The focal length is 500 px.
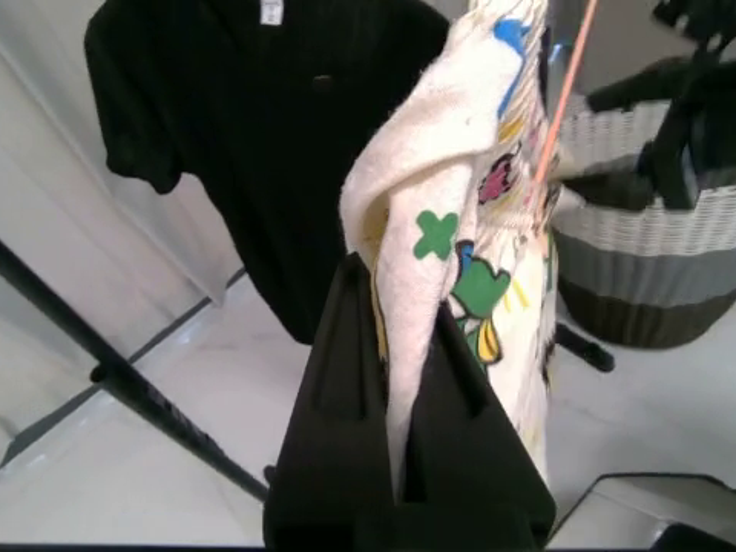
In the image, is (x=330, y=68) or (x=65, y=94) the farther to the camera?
(x=65, y=94)

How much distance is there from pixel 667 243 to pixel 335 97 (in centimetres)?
71.6

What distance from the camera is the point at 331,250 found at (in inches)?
25.04

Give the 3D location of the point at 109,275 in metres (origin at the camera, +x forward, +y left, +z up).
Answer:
(1.341, 0.716, 0.002)

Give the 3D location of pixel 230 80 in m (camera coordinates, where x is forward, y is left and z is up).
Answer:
(0.456, 0.127, 0.182)

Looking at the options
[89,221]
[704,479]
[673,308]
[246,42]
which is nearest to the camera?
[246,42]

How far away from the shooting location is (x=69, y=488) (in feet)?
4.161

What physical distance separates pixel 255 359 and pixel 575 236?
0.890m

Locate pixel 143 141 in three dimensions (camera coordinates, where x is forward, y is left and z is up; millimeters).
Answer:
(539, 249, 149)

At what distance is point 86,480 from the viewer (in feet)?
4.171

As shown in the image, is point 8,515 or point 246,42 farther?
point 8,515

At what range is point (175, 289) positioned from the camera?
4.944 ft

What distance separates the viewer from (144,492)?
1.218 m

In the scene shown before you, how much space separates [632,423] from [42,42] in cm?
146.1

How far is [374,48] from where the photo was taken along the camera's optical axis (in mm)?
417

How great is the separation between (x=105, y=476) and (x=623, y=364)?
1319 millimetres

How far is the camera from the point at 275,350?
1.413 metres

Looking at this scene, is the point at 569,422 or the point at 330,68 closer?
the point at 330,68

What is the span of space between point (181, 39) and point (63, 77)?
80.5cm

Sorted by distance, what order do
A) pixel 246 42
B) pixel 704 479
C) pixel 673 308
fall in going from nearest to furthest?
pixel 246 42 < pixel 704 479 < pixel 673 308

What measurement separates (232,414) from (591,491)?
87.8 cm

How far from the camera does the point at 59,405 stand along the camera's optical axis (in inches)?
55.48

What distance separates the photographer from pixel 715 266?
93.6 cm
